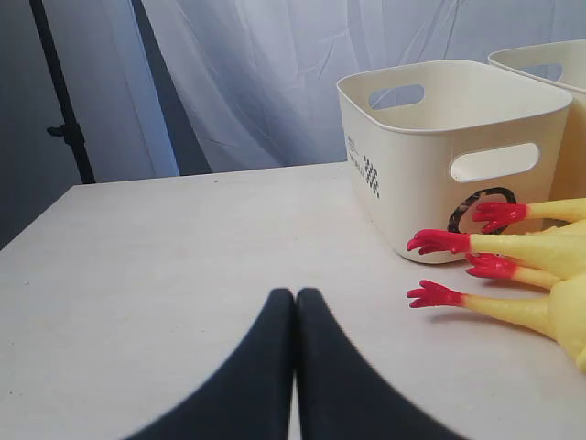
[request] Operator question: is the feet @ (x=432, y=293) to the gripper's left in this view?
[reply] Nope.
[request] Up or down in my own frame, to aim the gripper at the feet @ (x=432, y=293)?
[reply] Down.
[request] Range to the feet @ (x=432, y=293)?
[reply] Approx. 37.1 centimeters.
